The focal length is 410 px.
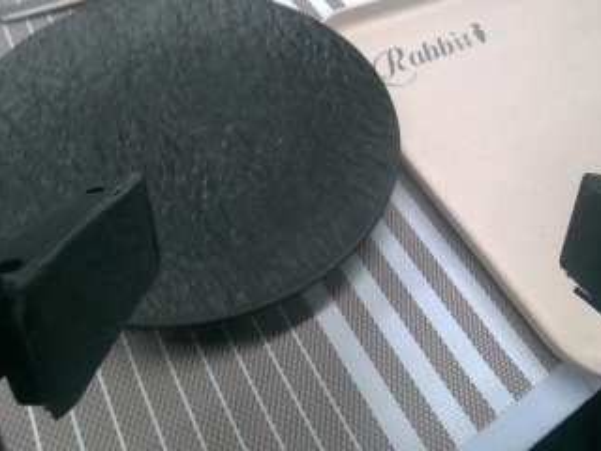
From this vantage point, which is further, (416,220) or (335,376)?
(416,220)

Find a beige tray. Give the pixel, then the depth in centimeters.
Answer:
(538, 170), 22.7 centimeters

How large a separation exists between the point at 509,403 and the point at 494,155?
13.6 cm

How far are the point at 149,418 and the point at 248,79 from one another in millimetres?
177

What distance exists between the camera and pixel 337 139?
0.706 feet

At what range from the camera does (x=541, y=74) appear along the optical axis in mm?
266

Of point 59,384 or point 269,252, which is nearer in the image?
point 59,384

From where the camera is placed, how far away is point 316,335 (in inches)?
7.07

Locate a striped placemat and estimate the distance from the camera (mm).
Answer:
(312, 374), 171 mm

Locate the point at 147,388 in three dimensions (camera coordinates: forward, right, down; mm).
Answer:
(167, -61, 65)

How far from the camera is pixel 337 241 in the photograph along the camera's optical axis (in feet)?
0.586

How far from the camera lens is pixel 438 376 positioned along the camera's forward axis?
17.3 centimetres

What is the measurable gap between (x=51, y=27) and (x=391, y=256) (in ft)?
0.726

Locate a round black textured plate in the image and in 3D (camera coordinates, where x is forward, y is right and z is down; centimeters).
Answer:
(181, 156), at (21.1, -5.9, -3.5)

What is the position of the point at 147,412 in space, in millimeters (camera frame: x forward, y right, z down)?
(163, -59, 73)

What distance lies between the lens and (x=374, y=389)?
0.169 m

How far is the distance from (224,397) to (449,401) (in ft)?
0.308

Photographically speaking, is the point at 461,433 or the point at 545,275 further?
the point at 545,275

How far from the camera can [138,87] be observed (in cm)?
23.0

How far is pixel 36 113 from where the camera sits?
212mm
